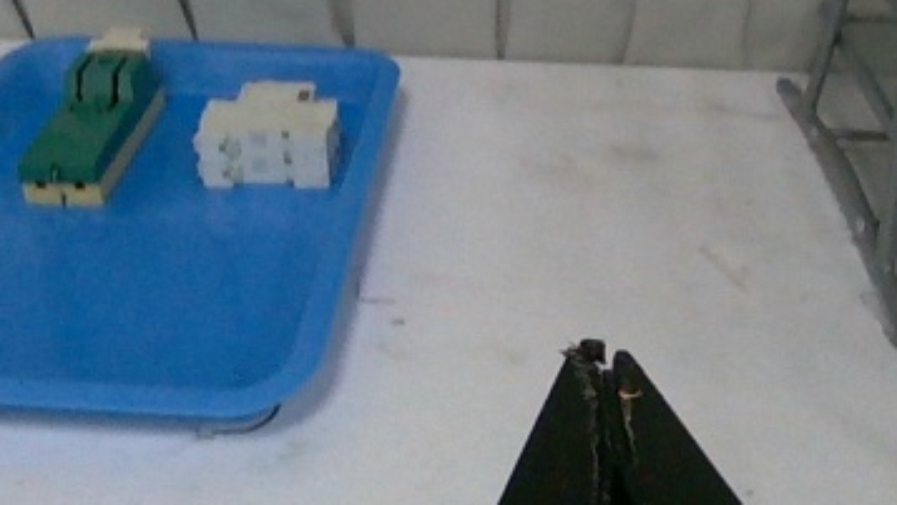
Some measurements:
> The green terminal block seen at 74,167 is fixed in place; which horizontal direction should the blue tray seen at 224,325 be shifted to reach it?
left
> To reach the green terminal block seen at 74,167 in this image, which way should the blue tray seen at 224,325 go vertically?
up
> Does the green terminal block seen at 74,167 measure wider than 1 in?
yep
